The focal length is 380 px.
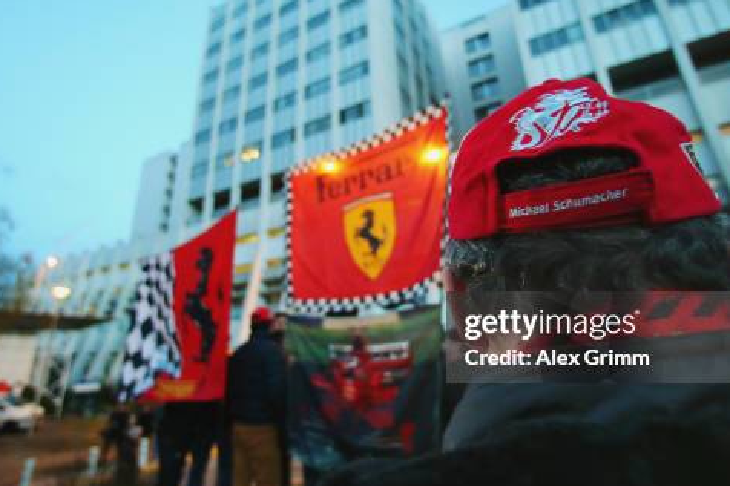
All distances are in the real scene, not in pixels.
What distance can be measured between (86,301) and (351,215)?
1551 inches

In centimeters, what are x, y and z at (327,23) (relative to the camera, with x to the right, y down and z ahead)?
(-256, -1481, 2504)

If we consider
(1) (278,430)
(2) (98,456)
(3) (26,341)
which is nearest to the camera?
(1) (278,430)

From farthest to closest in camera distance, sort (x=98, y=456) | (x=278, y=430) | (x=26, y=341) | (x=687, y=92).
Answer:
(x=26, y=341)
(x=687, y=92)
(x=98, y=456)
(x=278, y=430)

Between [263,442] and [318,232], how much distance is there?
6.99 feet

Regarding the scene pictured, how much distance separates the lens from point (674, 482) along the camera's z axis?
400 mm

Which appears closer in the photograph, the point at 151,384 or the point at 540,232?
the point at 540,232

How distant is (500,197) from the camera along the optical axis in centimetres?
81

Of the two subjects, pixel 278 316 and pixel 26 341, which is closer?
pixel 278 316

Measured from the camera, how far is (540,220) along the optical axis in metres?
0.75

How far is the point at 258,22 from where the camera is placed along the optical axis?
28936mm

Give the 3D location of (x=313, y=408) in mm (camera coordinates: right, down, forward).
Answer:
(-497, 1581, 3664)

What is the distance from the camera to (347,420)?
11.4 ft

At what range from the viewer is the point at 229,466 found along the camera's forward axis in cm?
376

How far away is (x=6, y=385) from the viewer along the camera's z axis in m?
19.3

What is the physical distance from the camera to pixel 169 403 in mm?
3776

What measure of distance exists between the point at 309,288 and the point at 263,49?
94.2 feet

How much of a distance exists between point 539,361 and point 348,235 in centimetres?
333

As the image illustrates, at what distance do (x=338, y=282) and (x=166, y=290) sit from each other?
192 centimetres

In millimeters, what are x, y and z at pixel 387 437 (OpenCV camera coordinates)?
(185, 1649, 3260)

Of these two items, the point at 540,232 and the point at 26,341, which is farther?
the point at 26,341

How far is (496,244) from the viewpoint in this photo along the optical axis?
810 mm

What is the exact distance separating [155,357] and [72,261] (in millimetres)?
43406
